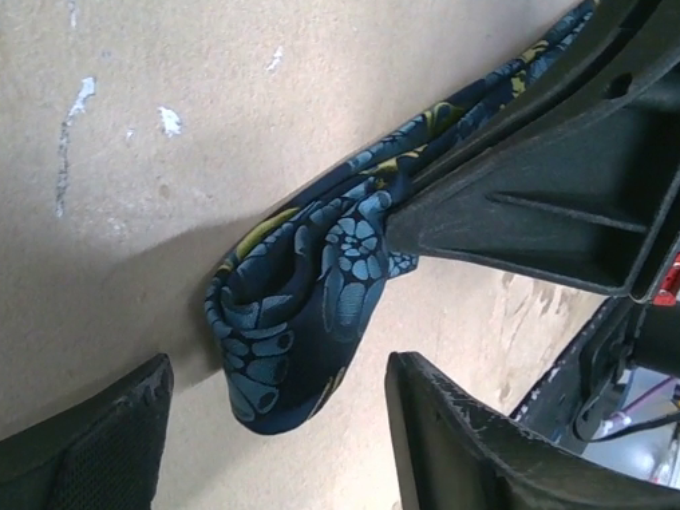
Which is further off, point 679,32 or point 588,24?

point 588,24

farther from camera: point 55,288 than point 557,483? Write 1 for yes and 0 for no.

1

How far is point 588,24 from point 679,32?

3.7 cm

Is point 420,465 nearer to the point the photo was taken from than point 400,212? Write 1 for yes and 0 for no.

1

I want to know how far point 113,236 is from the camera.

13.1 cm

